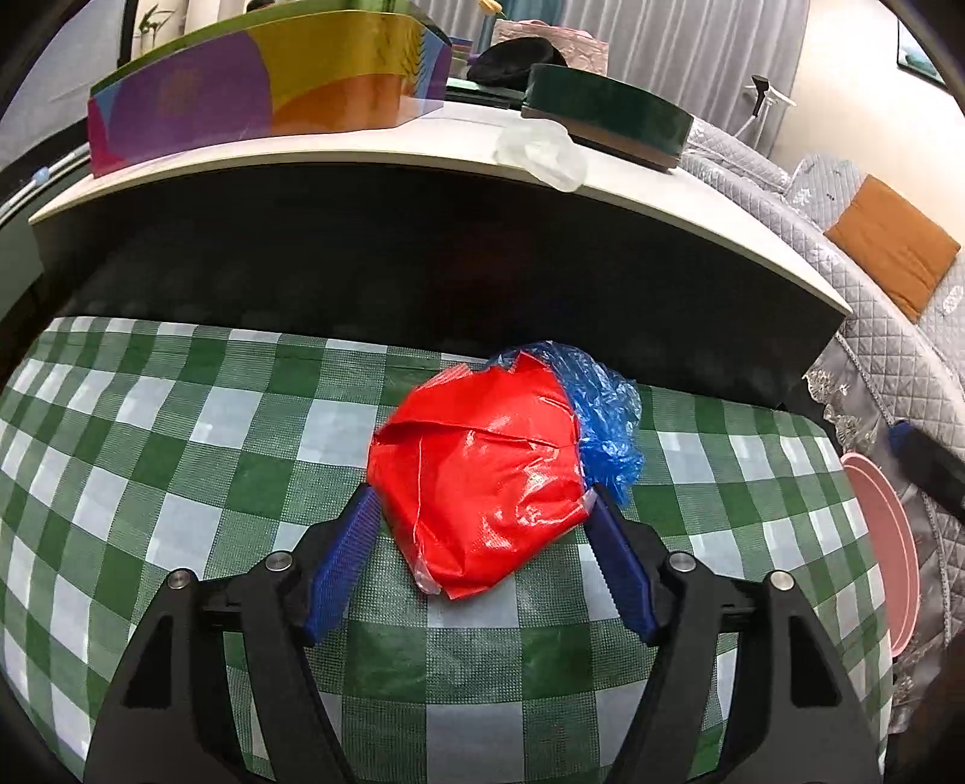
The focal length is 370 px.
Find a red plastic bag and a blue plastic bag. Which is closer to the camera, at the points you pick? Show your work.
Red plastic bag: at (474, 467), depth ≈ 10.9 cm
Blue plastic bag: at (604, 401), depth ≈ 14.8 cm
Compare the depths: 10.9 < 14.8
Closer to the camera: red plastic bag
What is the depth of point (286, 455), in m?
0.136
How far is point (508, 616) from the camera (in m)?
0.111
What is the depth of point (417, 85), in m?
0.165
